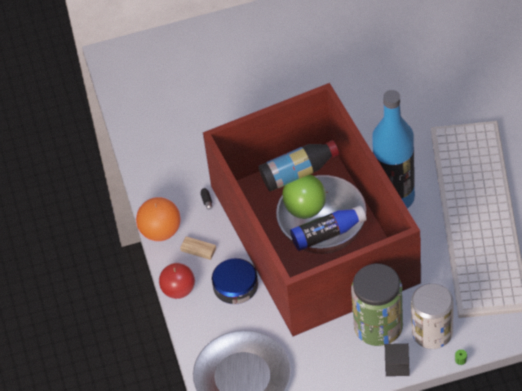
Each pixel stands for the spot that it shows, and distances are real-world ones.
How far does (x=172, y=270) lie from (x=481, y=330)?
22.50 inches

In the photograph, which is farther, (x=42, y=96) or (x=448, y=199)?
(x=42, y=96)

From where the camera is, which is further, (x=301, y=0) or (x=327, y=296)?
(x=301, y=0)

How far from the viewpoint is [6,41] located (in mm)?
5066

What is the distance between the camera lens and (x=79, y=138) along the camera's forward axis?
4865mm

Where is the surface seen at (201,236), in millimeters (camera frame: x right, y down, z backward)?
(-111, 78, -3791)

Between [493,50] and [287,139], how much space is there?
0.485 m

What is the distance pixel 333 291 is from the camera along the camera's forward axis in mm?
3587

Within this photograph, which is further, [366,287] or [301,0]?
[301,0]

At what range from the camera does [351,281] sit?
358.6 cm

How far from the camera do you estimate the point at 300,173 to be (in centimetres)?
367.7

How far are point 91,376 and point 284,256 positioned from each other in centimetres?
87.9

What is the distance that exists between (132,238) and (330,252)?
3.291 ft

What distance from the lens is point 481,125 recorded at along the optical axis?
12.722ft

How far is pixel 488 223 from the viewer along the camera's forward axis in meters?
3.740

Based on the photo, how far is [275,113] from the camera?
12.311ft

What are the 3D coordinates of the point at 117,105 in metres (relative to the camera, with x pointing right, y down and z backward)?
(-0.284, -0.179, -3.994)

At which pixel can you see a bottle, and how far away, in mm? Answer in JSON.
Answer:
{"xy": [296, 164], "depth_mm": 3669}
